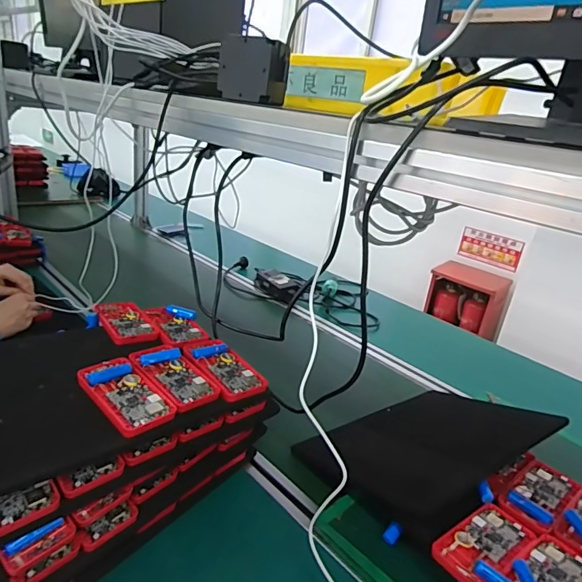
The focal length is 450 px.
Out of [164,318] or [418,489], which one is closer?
[418,489]

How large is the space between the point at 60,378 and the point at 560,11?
0.607 metres

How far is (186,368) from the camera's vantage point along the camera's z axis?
0.578 m

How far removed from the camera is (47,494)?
43.0 centimetres

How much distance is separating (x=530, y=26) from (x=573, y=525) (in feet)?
1.784

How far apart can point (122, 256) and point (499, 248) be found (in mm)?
1807

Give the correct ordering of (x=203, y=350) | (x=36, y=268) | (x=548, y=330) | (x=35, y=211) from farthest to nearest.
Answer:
(x=548, y=330) > (x=35, y=211) > (x=36, y=268) > (x=203, y=350)

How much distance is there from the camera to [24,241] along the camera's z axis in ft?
3.936

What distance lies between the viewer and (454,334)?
1259 mm

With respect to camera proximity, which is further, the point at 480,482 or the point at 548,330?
the point at 548,330

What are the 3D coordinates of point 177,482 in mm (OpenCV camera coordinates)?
(-141, 236, 551)

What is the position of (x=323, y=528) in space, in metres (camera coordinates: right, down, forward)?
(0.040, 0.297, 0.563)

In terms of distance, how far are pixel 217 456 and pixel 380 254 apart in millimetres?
1772

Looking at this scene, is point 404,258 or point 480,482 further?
point 404,258

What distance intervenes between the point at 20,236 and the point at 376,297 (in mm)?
1016

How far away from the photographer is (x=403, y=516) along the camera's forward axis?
1.779 feet

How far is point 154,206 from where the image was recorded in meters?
1.686

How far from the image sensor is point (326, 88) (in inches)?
28.46

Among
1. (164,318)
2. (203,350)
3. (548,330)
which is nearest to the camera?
(203,350)

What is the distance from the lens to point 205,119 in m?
0.702

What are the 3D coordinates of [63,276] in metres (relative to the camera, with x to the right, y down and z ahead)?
(-0.687, -0.043, 1.348)

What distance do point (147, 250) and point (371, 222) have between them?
3.887 feet

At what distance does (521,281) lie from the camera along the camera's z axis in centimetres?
198.6
